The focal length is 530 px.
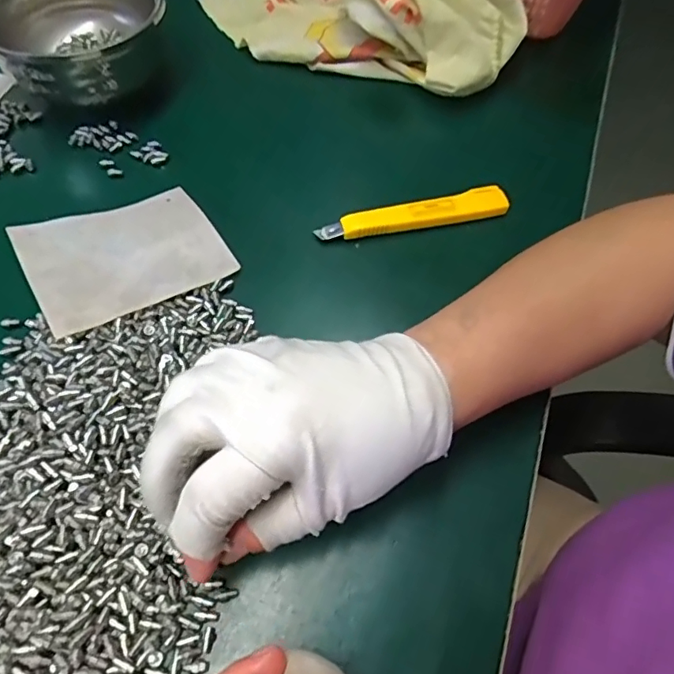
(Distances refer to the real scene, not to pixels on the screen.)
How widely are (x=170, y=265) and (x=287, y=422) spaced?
169 mm

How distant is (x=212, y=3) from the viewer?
1.519 ft

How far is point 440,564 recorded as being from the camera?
24.7 centimetres

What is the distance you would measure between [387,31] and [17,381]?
0.345 m

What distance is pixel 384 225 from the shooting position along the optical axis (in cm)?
33.9

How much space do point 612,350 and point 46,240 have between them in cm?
32.8

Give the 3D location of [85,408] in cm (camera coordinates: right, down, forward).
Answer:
(-12.3, 3.5, 25.8)

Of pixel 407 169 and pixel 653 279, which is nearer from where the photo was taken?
pixel 653 279

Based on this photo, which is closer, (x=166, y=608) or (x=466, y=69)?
(x=166, y=608)

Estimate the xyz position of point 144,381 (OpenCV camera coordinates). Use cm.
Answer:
(-9.9, 2.3, 27.2)

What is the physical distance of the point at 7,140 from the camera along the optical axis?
0.371 meters

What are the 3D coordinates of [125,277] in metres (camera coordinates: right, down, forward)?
(-0.125, -0.035, 0.313)

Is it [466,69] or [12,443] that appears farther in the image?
[466,69]

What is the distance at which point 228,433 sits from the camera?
0.191 metres

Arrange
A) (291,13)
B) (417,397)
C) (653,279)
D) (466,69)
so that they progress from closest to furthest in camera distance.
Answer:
(417,397)
(653,279)
(466,69)
(291,13)

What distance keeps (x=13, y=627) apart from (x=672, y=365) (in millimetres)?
344

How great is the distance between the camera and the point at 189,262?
0.321m

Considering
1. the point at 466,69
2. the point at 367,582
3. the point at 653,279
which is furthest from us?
the point at 466,69

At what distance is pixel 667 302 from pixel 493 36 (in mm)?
251

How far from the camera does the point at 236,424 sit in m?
0.192

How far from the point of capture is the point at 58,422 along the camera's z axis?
254 mm

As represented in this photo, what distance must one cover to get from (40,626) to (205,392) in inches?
4.74

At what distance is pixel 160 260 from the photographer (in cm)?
32.1
